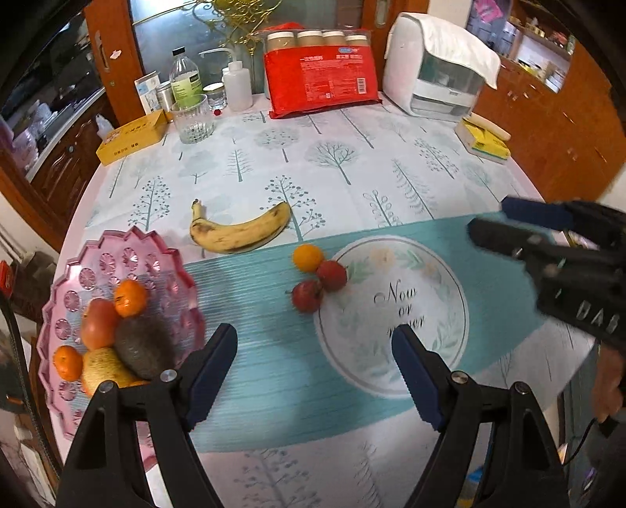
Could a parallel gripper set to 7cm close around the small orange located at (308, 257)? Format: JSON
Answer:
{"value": true}
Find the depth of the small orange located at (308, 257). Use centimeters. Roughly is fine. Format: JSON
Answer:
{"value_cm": 27}
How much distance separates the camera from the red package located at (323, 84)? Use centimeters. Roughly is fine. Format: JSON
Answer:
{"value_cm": 41}
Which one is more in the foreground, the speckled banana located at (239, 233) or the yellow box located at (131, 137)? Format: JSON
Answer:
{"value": "speckled banana"}
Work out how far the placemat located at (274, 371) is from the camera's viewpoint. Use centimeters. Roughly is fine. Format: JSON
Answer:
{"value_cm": 23}
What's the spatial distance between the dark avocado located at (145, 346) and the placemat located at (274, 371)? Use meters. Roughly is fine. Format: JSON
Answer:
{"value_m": 0.14}
